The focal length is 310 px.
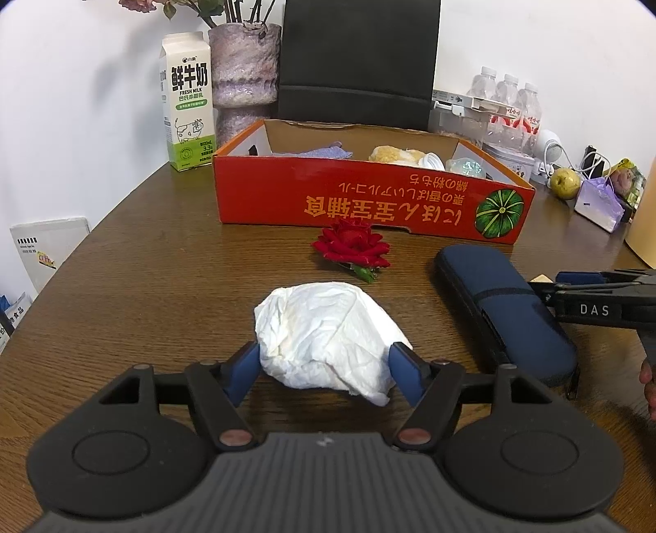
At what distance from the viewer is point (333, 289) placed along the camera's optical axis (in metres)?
0.157

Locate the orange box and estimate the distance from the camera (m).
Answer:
(369, 201), 0.270 m

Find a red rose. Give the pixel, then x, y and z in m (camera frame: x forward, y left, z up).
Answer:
[351,246], at (0.222, -0.019, 0.019)

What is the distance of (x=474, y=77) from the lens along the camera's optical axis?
48.8 centimetres

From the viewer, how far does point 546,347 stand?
0.146 metres

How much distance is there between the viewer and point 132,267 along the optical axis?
227 millimetres

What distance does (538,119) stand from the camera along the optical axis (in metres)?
0.486

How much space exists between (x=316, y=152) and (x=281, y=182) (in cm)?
10.0

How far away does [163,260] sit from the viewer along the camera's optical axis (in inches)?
9.34

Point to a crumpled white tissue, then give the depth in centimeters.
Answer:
(328,336), 13.2 centimeters

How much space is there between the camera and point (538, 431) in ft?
0.166

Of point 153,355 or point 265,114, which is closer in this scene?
point 153,355

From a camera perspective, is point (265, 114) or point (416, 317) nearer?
point (416, 317)

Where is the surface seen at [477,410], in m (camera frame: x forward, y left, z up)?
(0.140, -0.083, -0.075)

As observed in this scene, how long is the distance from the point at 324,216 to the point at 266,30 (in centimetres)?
33.0

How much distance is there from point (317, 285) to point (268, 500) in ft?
0.413

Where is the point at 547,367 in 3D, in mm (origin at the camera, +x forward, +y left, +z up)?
(135, -127, -54)

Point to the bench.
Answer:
(144,267)

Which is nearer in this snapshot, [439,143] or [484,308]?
[484,308]

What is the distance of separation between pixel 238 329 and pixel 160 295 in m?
0.072

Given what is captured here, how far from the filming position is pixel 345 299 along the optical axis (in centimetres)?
15.1
